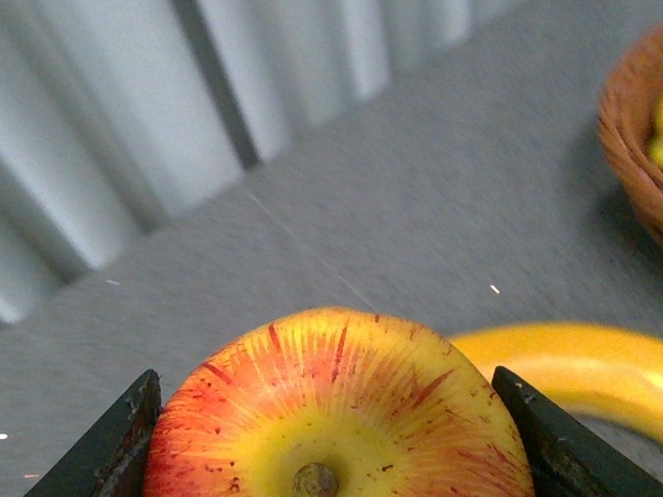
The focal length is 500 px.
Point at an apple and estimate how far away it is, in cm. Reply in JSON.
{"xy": [339, 435], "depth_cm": 7.7}
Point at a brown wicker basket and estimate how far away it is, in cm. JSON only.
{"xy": [636, 83], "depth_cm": 27.3}
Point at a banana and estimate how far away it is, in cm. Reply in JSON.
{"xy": [603, 371], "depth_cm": 20.6}
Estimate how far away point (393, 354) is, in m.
0.082
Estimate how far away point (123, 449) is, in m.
0.071
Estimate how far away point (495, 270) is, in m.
0.305
